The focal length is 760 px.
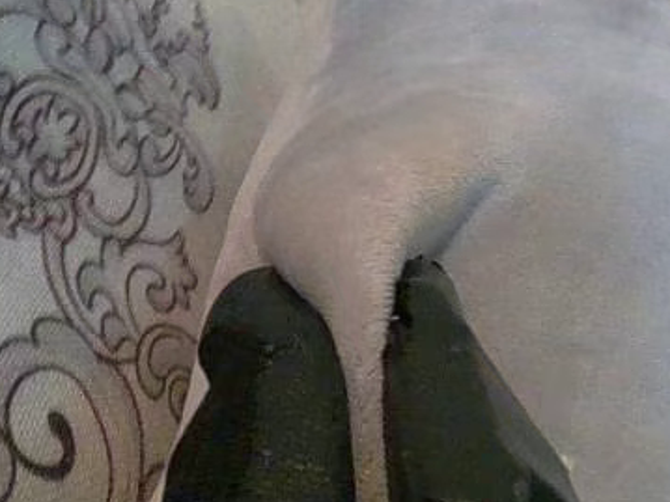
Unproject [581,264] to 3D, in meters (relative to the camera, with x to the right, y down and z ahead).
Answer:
(0.037, 0.002, 0.117)

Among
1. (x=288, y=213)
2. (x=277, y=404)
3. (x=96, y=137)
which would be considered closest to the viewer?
(x=277, y=404)

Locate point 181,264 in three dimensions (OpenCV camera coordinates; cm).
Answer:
(-3.7, 0.3, 18.1)

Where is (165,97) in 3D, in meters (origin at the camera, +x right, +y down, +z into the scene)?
(-0.044, -0.040, 0.196)

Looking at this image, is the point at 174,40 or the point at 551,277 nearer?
the point at 551,277

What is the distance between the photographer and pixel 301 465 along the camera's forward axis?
64mm

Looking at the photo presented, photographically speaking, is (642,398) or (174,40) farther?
(174,40)

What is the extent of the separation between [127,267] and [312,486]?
0.114 meters

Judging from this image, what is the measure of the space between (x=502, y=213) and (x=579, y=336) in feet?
0.068

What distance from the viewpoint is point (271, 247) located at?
9.8cm

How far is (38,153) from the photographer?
0.498 feet

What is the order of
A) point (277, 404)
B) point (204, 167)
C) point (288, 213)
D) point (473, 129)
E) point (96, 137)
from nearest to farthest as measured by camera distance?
point (277, 404)
point (288, 213)
point (473, 129)
point (96, 137)
point (204, 167)

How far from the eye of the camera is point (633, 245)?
0.408 ft

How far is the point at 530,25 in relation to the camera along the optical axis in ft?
0.570

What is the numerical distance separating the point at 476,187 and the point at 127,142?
97 millimetres

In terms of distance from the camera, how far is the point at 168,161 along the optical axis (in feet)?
0.621

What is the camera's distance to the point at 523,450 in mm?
66

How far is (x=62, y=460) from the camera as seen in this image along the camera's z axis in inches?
5.31

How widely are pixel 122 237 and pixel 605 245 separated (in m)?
0.100

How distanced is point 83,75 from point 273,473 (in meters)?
0.130

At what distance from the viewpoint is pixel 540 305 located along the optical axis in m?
0.110

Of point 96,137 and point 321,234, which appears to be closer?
point 321,234

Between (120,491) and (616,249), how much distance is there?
10.0cm
